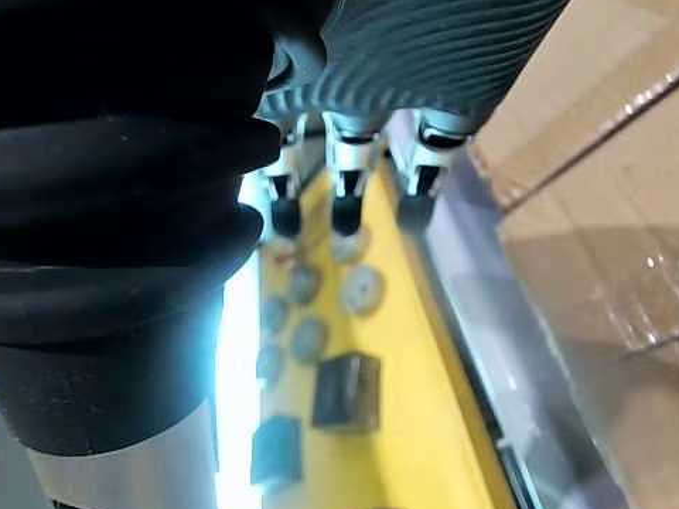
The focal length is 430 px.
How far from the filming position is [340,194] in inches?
7.17

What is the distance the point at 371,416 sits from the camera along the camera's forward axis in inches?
22.29

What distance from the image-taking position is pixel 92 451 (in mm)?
60

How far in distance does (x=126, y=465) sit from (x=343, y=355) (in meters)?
0.594

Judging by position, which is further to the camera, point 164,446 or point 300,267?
point 300,267

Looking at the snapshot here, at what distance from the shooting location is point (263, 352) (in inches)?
31.02

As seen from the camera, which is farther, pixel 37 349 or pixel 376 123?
pixel 376 123

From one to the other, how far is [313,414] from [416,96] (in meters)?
0.606

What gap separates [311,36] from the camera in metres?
0.063

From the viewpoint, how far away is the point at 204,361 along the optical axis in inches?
2.59

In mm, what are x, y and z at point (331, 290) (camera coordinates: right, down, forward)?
(-13, 61, 723)

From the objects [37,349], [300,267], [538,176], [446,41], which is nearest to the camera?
[37,349]

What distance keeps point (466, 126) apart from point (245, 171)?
0.285 ft

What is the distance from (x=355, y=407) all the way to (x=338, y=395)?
0.039m

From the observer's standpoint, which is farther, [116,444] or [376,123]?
[376,123]

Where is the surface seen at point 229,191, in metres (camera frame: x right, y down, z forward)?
(-0.016, -0.009, 0.062)

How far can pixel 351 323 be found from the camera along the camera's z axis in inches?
25.96

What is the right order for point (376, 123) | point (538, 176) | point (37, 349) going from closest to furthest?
point (37, 349) → point (376, 123) → point (538, 176)

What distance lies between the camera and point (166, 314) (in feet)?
0.175

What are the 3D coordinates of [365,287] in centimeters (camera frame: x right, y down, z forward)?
(4.0, 5.2, 67.0)

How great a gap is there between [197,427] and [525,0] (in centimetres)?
9.3

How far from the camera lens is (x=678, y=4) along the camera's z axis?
0.220 meters
